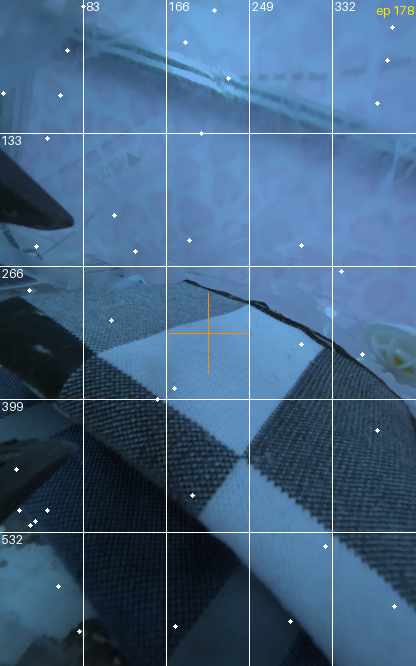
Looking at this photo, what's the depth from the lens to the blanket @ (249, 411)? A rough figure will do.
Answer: about 13 centimetres
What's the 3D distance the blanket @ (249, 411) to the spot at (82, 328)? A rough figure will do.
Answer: about 9 centimetres
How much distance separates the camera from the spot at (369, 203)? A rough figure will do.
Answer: about 50 centimetres
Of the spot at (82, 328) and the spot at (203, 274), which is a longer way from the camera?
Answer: the spot at (203, 274)
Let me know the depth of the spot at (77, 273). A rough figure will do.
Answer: about 53 centimetres
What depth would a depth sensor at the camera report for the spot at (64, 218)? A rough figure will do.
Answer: about 9 centimetres
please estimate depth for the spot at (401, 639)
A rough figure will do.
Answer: about 9 centimetres
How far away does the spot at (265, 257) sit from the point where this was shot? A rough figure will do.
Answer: about 57 centimetres
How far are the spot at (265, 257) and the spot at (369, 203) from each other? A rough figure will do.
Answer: about 20 centimetres
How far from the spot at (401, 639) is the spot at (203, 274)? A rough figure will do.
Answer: about 57 centimetres
